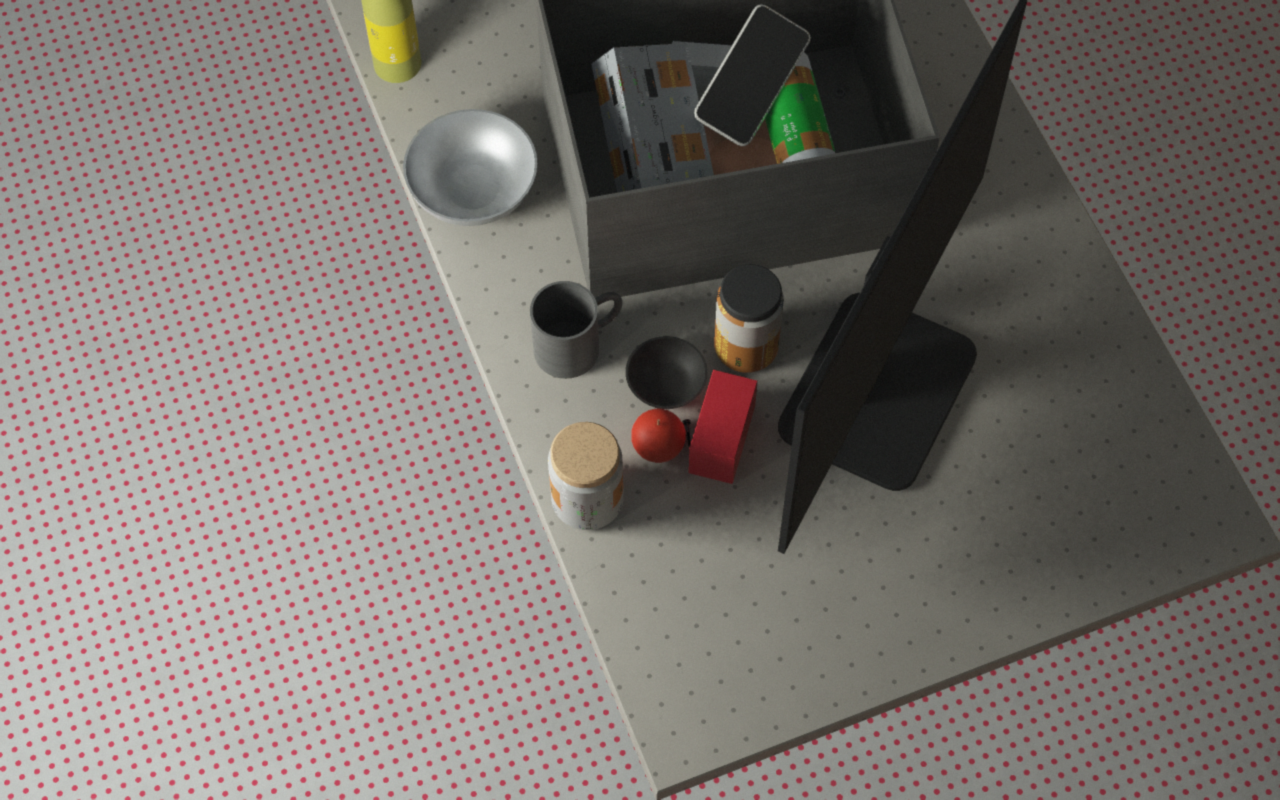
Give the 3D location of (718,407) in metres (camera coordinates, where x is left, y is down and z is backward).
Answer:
(-0.088, 0.008, -2.415)

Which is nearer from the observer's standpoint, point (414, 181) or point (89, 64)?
point (414, 181)

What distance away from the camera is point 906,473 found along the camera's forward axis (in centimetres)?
243.7

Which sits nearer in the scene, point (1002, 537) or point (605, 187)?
point (1002, 537)

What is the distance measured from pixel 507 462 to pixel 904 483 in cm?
98.8

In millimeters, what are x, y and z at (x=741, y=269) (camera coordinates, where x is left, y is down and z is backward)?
(-114, -146, -2420)

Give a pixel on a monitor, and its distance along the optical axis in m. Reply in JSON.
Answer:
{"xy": [888, 345], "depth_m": 2.373}

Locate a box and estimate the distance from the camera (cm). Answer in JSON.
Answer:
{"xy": [651, 116], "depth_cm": 244.0}

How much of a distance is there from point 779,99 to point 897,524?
0.50 metres

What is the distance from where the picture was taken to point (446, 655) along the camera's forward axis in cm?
314.1

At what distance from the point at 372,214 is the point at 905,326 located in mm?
1237

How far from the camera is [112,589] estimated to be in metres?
3.19

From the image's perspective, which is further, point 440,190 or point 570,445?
point 440,190

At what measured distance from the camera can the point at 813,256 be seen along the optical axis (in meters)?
2.57

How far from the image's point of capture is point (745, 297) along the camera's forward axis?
2403 mm

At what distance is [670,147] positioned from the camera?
2444 millimetres

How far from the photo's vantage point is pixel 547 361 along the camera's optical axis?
2480 mm

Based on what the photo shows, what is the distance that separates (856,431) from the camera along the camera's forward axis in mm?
2462

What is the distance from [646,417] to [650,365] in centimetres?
10.3
